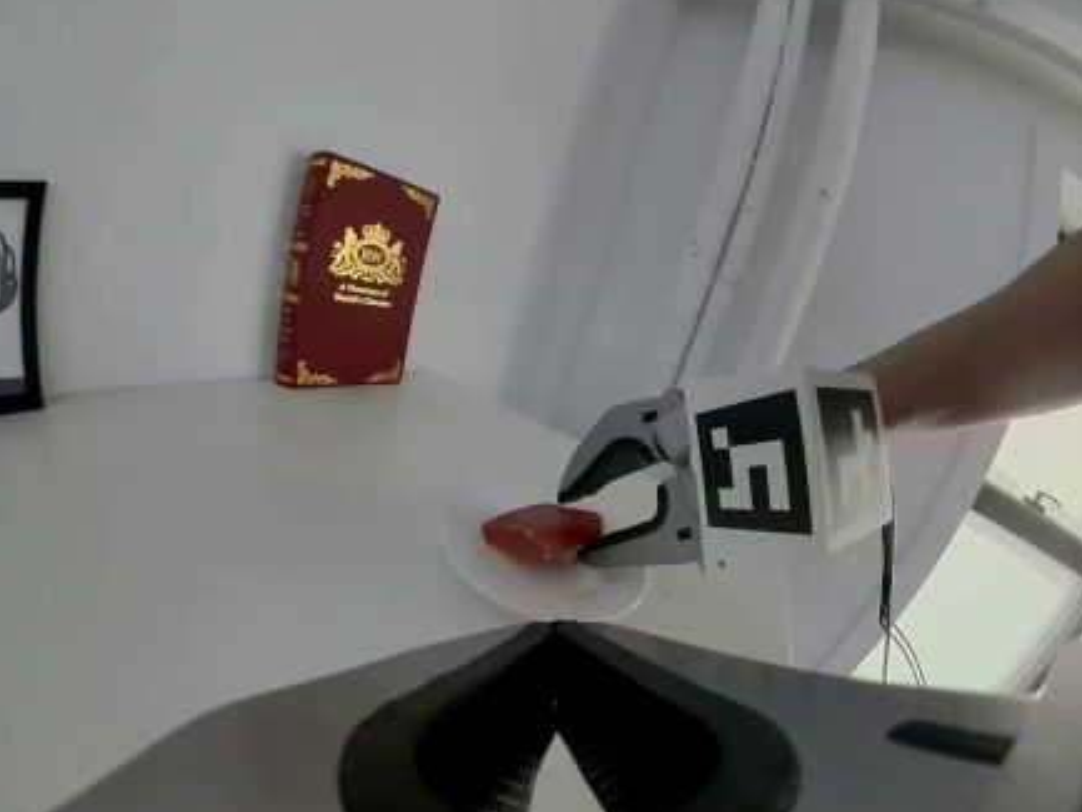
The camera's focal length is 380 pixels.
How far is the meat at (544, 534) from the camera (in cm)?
26.0
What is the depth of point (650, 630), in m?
0.222
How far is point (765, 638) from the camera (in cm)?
23.7
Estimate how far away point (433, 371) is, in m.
0.652
